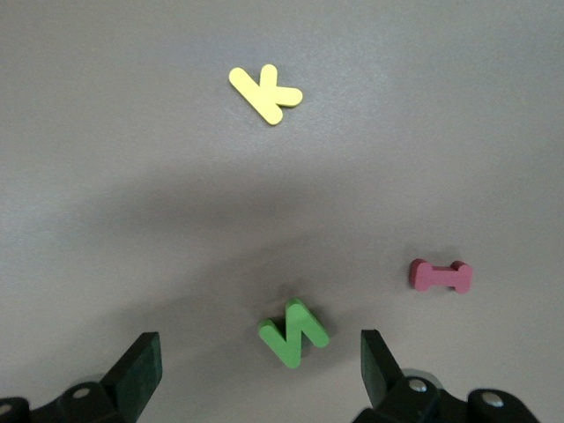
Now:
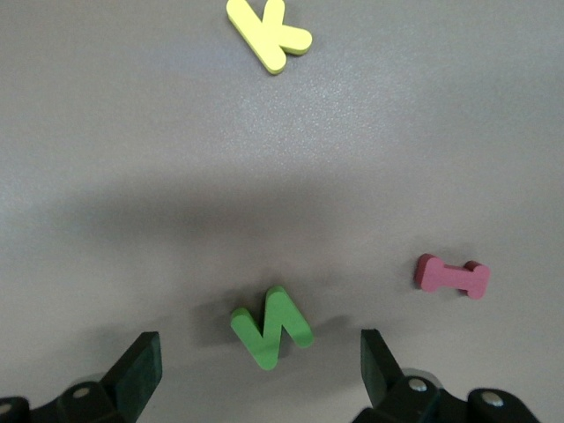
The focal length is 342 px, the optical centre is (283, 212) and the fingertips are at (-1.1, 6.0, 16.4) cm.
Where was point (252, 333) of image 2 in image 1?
[276, 338]
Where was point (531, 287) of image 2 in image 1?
[510, 279]
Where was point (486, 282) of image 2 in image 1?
[470, 278]
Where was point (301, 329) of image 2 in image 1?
[318, 332]
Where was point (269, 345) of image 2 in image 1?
[292, 348]
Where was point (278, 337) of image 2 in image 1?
[299, 341]
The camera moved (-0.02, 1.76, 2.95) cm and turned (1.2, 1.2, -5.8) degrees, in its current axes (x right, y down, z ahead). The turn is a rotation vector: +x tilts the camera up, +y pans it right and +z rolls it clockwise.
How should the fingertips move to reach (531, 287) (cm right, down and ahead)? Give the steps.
Match in image 1: (510, 279)
Lens distortion: small
Corrected for the turn = (510, 279) rotated by (-1.2, -1.2, 5.8) degrees = (493, 308)
Disparity in x = 493 - 531 = -38 px
Pixels from centre = 493 - 283 = 210 px
Depth = (focal length · move right - pixels from centre · move ahead) / disparity = (342 · (-0.02) - 210 · 2.95) / (-38) = (-6.84 - 619.5) / (-38) = -626.34 / (-38) = 16.5 cm
Right of the camera ≈ 12.1 cm
Down from the camera ≈ 3.7 cm
Offset = (right, down, depth) - fingertips = (12.1, 3.7, 16.5) - (-1.1, 6.0, 16.4) = (13.2, -2.3, 0.1) cm
Would closing now pinch that exact spot? no
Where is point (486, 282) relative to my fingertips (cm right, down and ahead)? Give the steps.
Match in image 1: (470, 278)
Lens distortion: small
Corrected for the turn = (470, 278) rotated by (-1.2, -1.2, 5.8) degrees = (454, 303)
Disparity in x = 454 - 486 = -32 px
Pixels from centre = 454 - 283 = 171 px
Depth = (focal length · move right - pixels from centre · move ahead) / disparity = (342 · (-0.02) - 171 · 2.95) / (-32) = (-6.84 - 504.45) / (-32) = -511.29 / (-32) = 16.0 cm
Right of the camera = (x - centre x) · depth / focal length = (486 - 283) · 16.0 / 342 = 9.5 cm
Down from the camera = (y - centre y) · depth / focal length = (282 - 212) · 16.0 / 342 = 3.3 cm
Offset = (right, down, depth) - fingertips = (9.5, 3.3, 16.0) - (-1.1, 6.0, 16.4) = (10.6, -2.7, -0.4) cm
Would closing now pinch that exact spot? no
